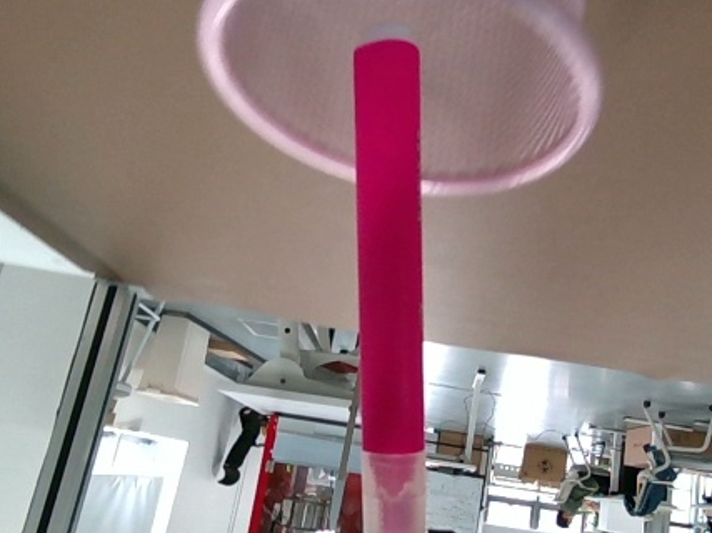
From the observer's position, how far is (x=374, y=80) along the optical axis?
0.14 meters

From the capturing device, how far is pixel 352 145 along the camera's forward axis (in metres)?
0.17

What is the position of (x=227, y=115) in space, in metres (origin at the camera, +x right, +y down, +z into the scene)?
(-0.067, -0.079, 0.359)

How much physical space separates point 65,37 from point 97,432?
1.741ft

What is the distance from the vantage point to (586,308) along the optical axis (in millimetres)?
552

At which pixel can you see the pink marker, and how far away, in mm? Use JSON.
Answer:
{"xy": [389, 290], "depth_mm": 135}

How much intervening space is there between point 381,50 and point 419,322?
58mm

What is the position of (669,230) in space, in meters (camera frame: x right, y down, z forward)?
(0.193, -0.023, 0.381)

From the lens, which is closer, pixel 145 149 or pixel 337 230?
pixel 145 149

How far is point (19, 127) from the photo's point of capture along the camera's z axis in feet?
1.39

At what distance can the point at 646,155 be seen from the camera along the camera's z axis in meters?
0.31

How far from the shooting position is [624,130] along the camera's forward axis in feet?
0.97

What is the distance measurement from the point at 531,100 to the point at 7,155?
0.41 m

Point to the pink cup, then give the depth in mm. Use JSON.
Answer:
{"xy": [406, 65], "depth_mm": 140}

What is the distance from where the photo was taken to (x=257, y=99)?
0.512ft

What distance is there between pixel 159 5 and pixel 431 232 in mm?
230

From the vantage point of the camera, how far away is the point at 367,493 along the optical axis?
13.5 cm

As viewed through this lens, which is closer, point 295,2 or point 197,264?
point 295,2

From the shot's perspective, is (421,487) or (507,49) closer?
(421,487)
